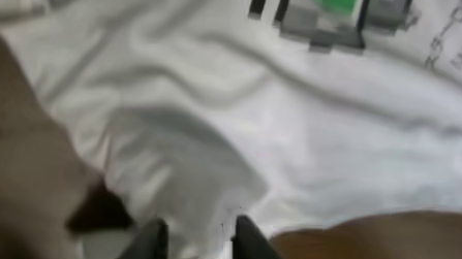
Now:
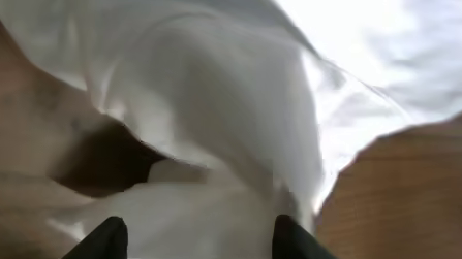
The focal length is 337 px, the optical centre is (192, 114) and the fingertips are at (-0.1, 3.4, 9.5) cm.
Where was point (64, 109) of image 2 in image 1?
[85, 179]
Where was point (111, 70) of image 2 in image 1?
[124, 167]
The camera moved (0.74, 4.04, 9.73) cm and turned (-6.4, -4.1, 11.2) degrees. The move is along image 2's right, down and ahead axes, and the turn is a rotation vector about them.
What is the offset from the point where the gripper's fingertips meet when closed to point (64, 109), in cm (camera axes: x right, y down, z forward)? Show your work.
Match in image 1: (85, 179)
Lens distortion: small
Without the rotation = (85, 179) rotated by (6.4, 4.1, -11.2) degrees = (123, 156)
Shift in x = 123 - 64 = 59 px
Pixels from centre = 123 - 192 = -69 px
Depth = (focal length × move right - pixels from centre × move ahead) / shift = (337 × 0.74 - (-69) × 9.73) / 59 = (249.38 - (-671.37)) / 59 = 920.75 / 59 = 15.6 cm
Right of the camera = (x - centre x) × depth / focal length = (64 - 192) × 15.6 / 337 = -5.9 cm
Down from the camera = (y - centre y) × depth / focal length = (109 - 114) × 15.6 / 337 = -0.2 cm
From the fingertips = (right, down, depth) - fingertips = (-5.9, -0.2, 15.6) - (-0.1, 3.4, 9.5) = (-5.8, -3.6, 6.1) cm
Is that point where the fingertips would close? no
